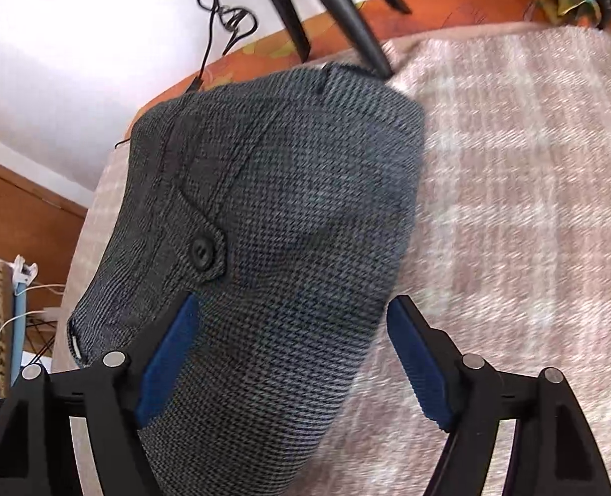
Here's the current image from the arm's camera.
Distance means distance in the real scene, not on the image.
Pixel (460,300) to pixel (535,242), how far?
The 3D distance between pixel (460,300) and pixel (535,242) comes to 1.6 inches.
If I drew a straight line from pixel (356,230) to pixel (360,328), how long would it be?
The vector from pixel (356,230) to pixel (360,328) has a length of 1.5 inches.
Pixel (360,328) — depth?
From the viewpoint of this photo, pixel (360,328) is 4.6 inches away.
